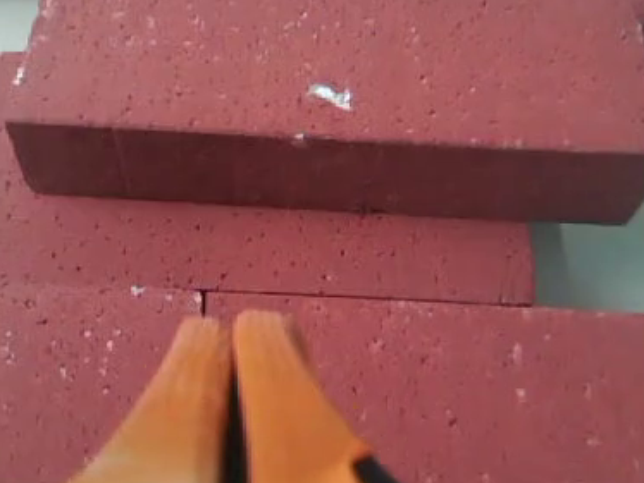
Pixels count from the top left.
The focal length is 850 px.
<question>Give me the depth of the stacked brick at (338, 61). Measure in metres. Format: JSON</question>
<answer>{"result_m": 0.315}</answer>
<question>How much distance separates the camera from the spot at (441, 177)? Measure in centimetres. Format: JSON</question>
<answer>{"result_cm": 31.6}</answer>
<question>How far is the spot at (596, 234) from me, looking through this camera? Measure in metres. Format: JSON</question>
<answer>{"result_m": 0.405}</answer>
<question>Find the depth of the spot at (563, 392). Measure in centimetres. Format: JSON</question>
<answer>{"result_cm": 31.0}</answer>
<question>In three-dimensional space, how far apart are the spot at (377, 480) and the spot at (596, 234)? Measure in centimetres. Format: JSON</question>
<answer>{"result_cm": 34.7}</answer>
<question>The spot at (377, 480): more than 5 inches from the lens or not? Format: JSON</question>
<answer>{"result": false}</answer>
